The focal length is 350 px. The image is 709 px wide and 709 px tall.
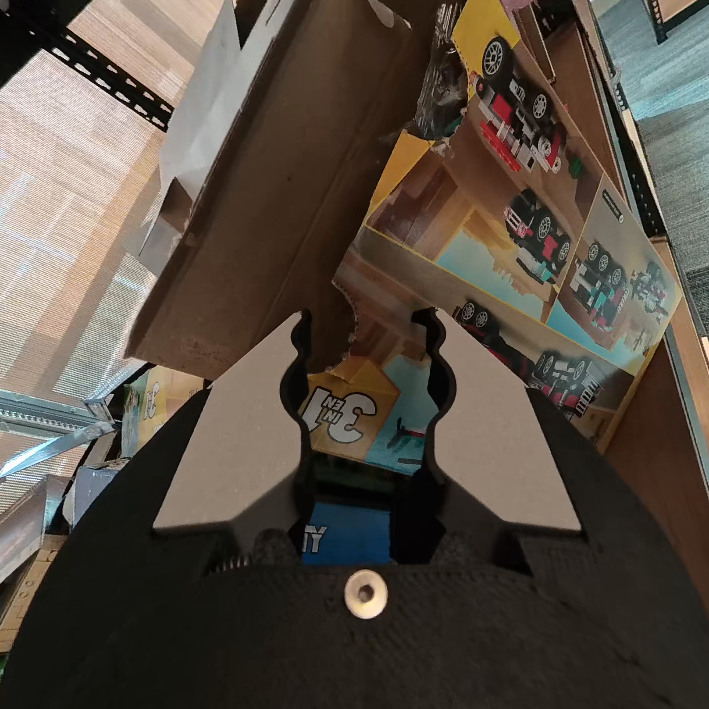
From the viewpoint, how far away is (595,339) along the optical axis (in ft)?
0.727

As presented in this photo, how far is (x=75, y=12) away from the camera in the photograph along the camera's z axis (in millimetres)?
622

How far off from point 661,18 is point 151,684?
8.962ft

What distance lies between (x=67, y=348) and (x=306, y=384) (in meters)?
0.610

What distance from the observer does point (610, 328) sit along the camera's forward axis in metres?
0.227

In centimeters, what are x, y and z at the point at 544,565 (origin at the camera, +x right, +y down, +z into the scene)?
(3.0, 3.3, 5.5)

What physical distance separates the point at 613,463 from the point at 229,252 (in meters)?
0.295

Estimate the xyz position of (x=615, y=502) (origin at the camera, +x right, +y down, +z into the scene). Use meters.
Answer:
(0.048, 0.027, 0.064)

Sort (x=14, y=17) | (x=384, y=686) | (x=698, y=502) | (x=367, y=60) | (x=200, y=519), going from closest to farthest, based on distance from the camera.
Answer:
(x=384, y=686), (x=200, y=519), (x=367, y=60), (x=698, y=502), (x=14, y=17)

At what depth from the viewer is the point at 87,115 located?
63.4 centimetres

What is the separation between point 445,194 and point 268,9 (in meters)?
0.353

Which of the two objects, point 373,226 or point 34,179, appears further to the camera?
point 34,179

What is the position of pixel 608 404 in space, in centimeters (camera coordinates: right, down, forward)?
(18.7, 3.7, 25.2)

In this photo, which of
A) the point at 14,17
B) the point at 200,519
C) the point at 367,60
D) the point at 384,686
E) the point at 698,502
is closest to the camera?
the point at 384,686

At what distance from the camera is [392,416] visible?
6.28 inches

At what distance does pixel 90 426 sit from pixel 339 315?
1.208 feet

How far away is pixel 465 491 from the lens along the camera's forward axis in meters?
0.066

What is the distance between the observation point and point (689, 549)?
8.28 inches

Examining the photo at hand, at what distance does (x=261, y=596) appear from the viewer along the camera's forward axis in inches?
1.97

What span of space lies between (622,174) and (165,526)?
0.462 metres

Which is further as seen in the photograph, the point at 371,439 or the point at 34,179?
the point at 34,179

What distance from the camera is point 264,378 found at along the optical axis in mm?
97

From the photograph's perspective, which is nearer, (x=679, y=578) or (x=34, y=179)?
(x=679, y=578)
